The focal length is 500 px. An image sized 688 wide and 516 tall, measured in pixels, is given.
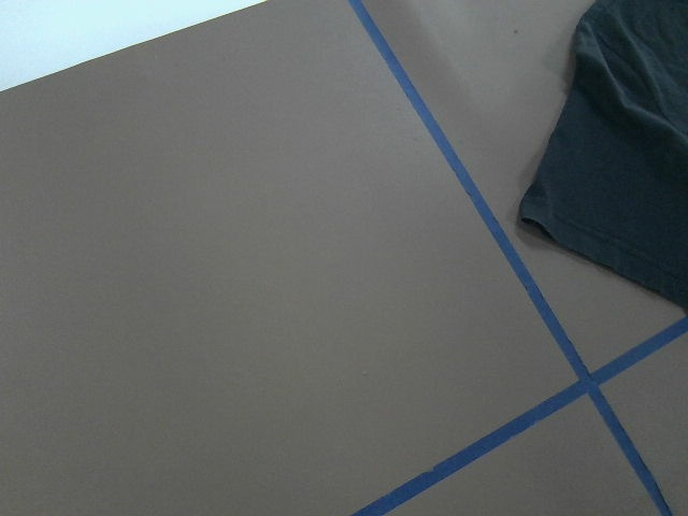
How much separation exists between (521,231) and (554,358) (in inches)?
3.94

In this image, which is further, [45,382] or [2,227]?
[2,227]

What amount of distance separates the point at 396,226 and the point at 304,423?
160 millimetres

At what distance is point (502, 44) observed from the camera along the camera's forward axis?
44.8 cm

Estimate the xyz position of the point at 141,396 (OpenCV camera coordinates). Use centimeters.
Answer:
(-13.8, 9.2, 33.8)

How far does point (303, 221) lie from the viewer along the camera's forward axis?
38.4cm

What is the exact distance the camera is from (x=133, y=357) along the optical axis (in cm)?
34.5

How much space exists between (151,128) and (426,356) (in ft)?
0.910

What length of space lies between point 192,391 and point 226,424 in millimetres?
32

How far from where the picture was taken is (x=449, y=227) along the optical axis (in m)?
0.392

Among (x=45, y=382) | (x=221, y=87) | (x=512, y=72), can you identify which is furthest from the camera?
(x=512, y=72)

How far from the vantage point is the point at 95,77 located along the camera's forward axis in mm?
406

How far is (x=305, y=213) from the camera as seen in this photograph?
38.6cm

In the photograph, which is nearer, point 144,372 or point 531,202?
point 144,372

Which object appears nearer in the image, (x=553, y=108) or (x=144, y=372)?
(x=144, y=372)

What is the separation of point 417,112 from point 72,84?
0.925ft

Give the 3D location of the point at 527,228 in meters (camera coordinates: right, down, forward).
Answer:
(0.145, -0.026, 0.397)

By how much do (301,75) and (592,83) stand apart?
252mm

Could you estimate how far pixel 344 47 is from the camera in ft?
1.419

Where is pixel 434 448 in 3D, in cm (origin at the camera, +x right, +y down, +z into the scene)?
(6.2, 12.9, 34.4)

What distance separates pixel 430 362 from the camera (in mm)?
361

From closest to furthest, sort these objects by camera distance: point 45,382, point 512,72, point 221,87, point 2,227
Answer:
point 45,382 < point 2,227 < point 221,87 < point 512,72

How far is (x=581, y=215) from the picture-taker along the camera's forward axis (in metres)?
0.402
